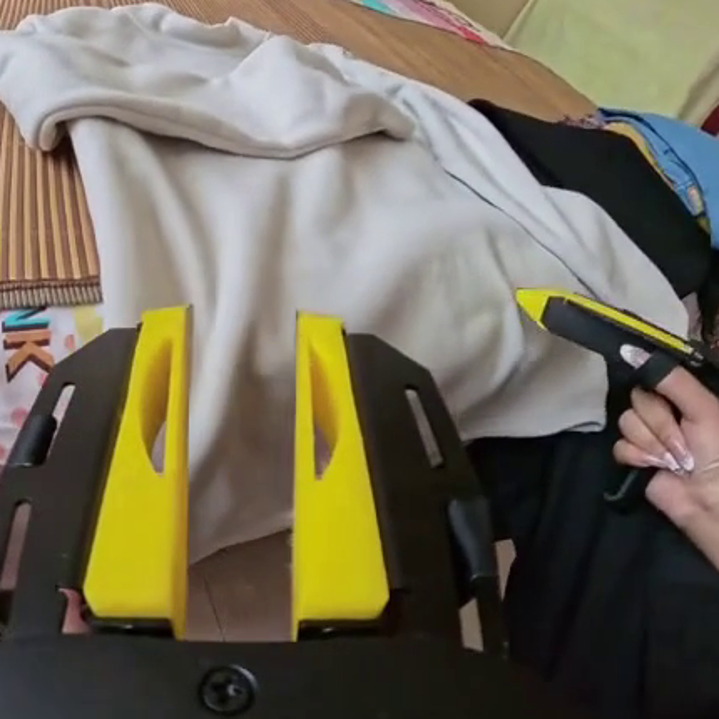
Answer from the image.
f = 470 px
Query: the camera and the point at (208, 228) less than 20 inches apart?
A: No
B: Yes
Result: B: Yes
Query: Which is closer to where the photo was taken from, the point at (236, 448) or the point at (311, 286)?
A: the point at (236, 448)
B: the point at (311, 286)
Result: A: the point at (236, 448)
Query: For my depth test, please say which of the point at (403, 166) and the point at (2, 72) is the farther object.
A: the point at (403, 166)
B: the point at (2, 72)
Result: A: the point at (403, 166)
